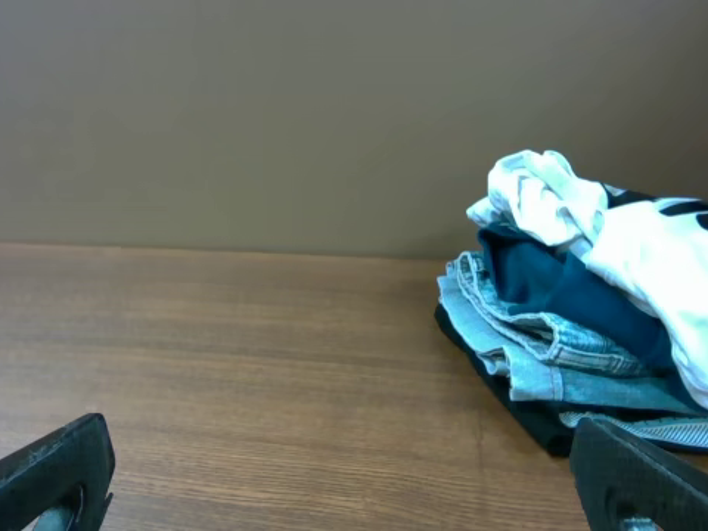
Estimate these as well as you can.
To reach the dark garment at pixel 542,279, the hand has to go right.
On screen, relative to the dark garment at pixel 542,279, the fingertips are lower.
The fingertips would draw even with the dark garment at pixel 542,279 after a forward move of 26.6 cm.
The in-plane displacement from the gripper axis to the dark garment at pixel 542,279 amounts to 14.7 cm right and 9.6 cm down.
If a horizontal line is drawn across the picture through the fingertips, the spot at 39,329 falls above it.
